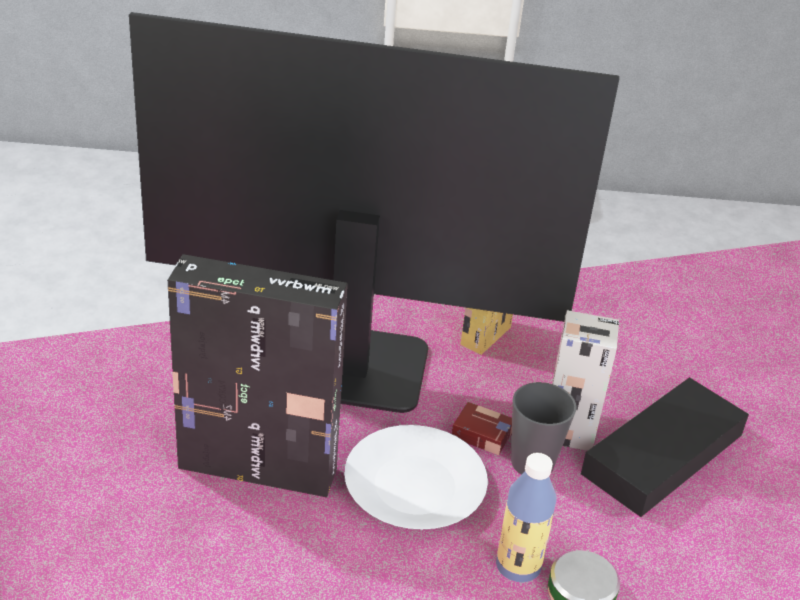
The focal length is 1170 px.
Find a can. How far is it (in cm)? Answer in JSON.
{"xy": [583, 577], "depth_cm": 142.8}
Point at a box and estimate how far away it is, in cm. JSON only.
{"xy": [585, 371], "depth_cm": 157.2}
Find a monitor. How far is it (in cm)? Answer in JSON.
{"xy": [369, 175], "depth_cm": 155.2}
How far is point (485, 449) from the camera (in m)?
1.639
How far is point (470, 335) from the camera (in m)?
1.799
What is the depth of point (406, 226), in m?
1.592
